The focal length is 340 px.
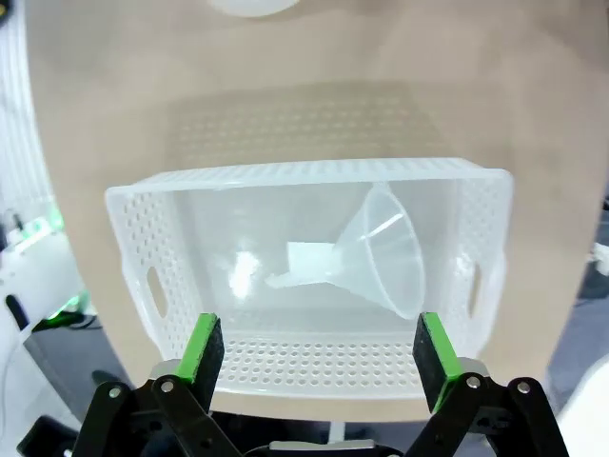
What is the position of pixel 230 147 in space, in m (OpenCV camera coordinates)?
(-0.064, -0.073, 0.281)

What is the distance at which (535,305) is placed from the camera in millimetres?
316

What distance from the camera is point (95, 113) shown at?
0.910ft

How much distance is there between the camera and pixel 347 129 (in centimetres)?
26.6

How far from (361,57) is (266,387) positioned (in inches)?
11.83

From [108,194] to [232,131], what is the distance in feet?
0.373

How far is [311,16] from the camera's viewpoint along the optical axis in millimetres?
229

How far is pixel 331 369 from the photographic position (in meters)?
0.321

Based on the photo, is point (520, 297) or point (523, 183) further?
point (520, 297)

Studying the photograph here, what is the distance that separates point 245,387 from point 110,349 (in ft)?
6.059

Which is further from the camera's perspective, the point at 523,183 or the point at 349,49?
the point at 523,183

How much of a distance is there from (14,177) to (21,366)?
2.347m

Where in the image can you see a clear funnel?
(385,249)

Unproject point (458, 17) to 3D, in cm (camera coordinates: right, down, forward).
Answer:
(11.9, -16.9, 21.4)

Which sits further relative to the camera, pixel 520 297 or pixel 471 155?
pixel 520 297

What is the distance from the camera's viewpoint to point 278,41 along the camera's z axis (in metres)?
0.240

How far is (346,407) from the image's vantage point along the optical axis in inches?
16.29

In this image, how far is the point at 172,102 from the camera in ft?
0.880
